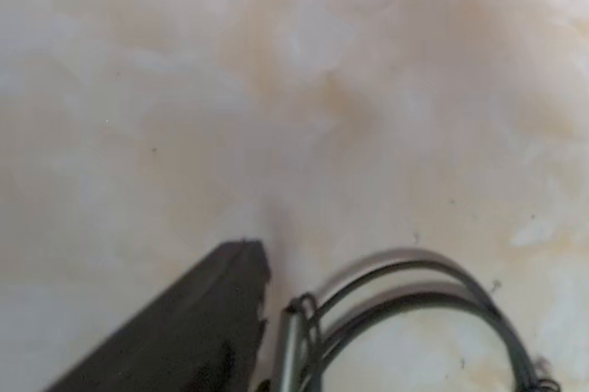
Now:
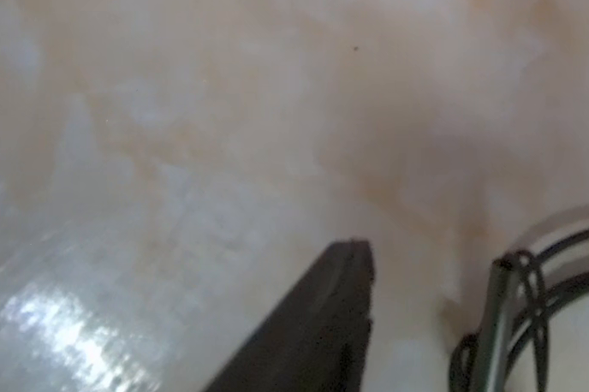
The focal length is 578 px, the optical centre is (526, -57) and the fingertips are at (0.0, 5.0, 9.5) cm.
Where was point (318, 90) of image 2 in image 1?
[118, 191]
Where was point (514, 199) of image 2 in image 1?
[308, 258]
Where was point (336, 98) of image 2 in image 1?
[135, 197]
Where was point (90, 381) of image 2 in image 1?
out of view
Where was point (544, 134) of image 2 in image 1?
[333, 198]
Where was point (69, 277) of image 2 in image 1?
out of view
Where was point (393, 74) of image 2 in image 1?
[190, 167]
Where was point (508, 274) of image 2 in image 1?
[293, 317]
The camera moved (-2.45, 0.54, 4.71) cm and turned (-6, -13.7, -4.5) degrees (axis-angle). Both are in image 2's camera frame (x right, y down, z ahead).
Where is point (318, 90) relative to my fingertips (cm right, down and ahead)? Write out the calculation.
In image 1: (118, 191)
Lens distortion: small
Corrected for the turn = (118, 191) rotated by (6, 13.7, 4.5) degrees = (295, 74)
Shift in x = 295 − 318 = -23 px
Pixels from centre = 295 − 526 = -231 px
Depth = (focal length × move right − pixels from centre × move ahead) / shift = (578 × (-2.45) − (-231) × 4.71) / (-23) = (-1416.1 − (-1088.01)) / (-23) = -328.09 / (-23) = 14.3 cm
Right of the camera ≈ -5.1 cm
Down from the camera ≈ 3.4 cm
From the fingertips = (right, down, depth) − fingertips = (-5.1, 3.4, 14.3) − (0.0, 5.0, 9.5) = (-5.1, -1.6, 4.8) cm
Is that point where the fingertips would close? no
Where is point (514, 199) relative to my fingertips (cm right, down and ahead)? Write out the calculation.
In image 1: (308, 258)
Lens distortion: small
Corrected for the turn = (308, 258) rotated by (6, 13.7, 4.5) degrees = (443, 157)
Shift in x = 443 − 514 = -71 px
Pixels from centre = 443 − 526 = -83 px
Depth = (focal length × move right − pixels from centre × move ahead) / shift = (578 × (-2.45) − (-83) × 4.71) / (-71) = (-1416.1 − (-390.93)) / (-71) = -1025.17 / (-71) = 14.4 cm
Right of the camera ≈ -0.3 cm
Down from the camera ≈ 6.0 cm
From the fingertips = (right, down, depth) − fingertips = (-0.3, 6.0, 14.4) − (0.0, 5.0, 9.5) = (-0.3, 1.0, 4.9) cm
Is that point where the fingertips would close? no
